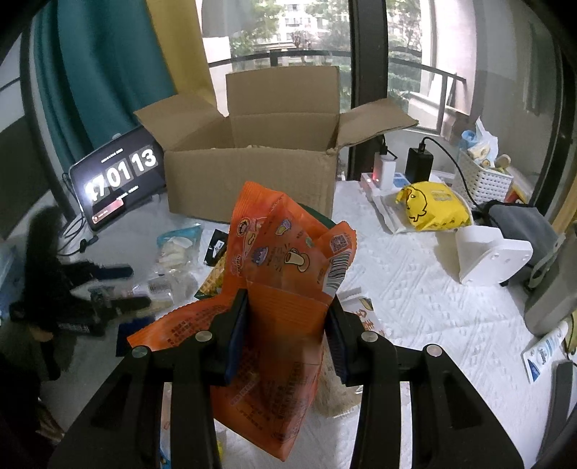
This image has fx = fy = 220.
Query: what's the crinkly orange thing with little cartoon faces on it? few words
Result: A snack bag or wrapper
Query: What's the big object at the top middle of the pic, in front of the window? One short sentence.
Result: It's an open cardboard box.
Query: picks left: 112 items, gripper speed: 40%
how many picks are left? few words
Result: 112 items
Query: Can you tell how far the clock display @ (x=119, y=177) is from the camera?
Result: 39.2 cm
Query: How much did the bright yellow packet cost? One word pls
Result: Unknown
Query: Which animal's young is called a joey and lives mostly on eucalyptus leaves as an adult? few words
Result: The koala
